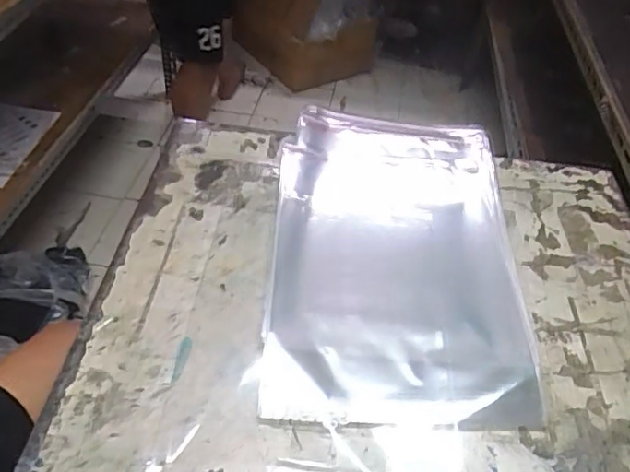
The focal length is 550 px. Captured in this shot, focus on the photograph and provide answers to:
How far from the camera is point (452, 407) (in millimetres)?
576

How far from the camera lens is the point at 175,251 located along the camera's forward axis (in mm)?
699

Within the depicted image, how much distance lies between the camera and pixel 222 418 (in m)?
0.557

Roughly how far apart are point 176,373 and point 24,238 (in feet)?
4.186

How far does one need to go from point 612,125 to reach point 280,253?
65.4 cm

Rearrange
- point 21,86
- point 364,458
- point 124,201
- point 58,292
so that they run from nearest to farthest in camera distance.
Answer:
point 364,458 → point 58,292 → point 21,86 → point 124,201

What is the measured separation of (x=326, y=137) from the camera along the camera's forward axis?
0.847m

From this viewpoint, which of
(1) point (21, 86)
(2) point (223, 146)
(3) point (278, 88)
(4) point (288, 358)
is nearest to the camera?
(4) point (288, 358)

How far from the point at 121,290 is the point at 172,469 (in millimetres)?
221

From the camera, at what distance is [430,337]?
2.088ft

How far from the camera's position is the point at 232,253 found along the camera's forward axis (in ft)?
2.318

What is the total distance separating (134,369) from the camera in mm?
588

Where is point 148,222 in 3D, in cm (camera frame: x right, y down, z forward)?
(-21.6, -1.7, 73.0)

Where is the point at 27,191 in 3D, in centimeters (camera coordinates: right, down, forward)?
(-66.8, -10.4, 131.5)

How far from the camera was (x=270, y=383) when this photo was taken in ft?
1.913

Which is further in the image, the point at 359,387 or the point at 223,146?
the point at 223,146

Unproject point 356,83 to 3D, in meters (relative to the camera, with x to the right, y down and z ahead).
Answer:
(0.170, -0.621, 2.249)

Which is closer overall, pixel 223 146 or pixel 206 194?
pixel 206 194

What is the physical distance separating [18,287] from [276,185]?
842 mm

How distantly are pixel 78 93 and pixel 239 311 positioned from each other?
115.4cm

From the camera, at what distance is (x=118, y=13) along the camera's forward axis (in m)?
1.786

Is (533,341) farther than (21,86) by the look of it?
No

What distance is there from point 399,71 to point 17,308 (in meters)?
1.693
